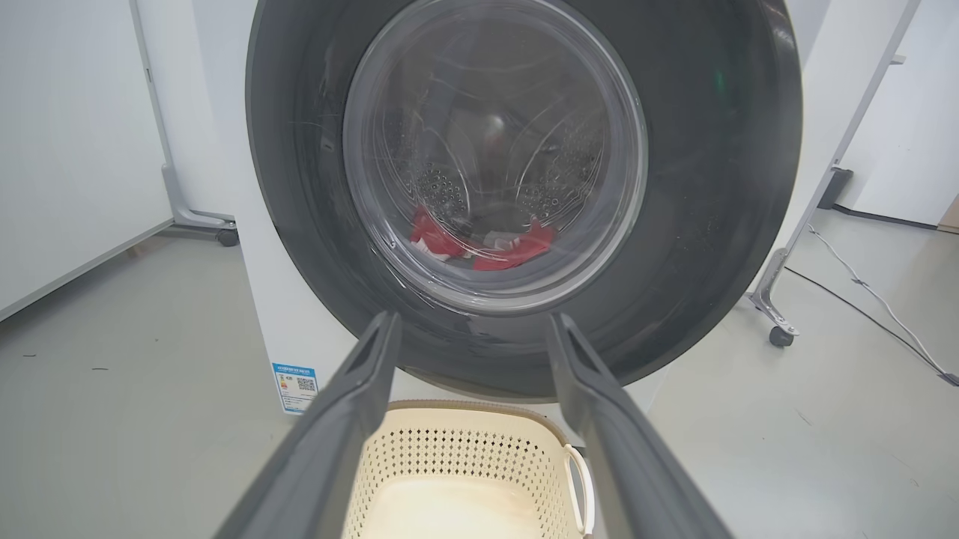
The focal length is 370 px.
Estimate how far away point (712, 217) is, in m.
0.325
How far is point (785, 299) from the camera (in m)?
1.198
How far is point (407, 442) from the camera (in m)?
0.487
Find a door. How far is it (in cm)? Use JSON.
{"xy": [719, 188], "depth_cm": 31.6}
